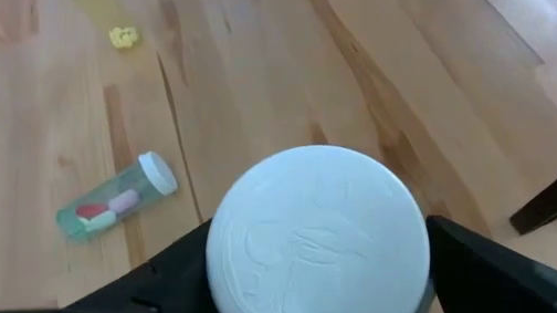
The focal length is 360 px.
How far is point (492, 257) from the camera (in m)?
0.080
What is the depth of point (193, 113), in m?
0.235
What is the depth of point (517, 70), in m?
0.219
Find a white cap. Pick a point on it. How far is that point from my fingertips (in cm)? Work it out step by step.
Where the fingertips would meet: pixel (338, 234), depth ≈ 10.9 cm
White cap: pixel (318, 253), depth ≈ 8.2 cm
Ahead = object depth − fingertip depth = 8.2 − 10.9 = -2.7 cm
Right of the fingertips ≈ -0.7 cm
Down from the fingertips ≈ 0.0 cm
Total distance = √(ahead² + right² + down²) = √((-2.7)² + (-0.7)² + 0.0²) = 2.8 cm
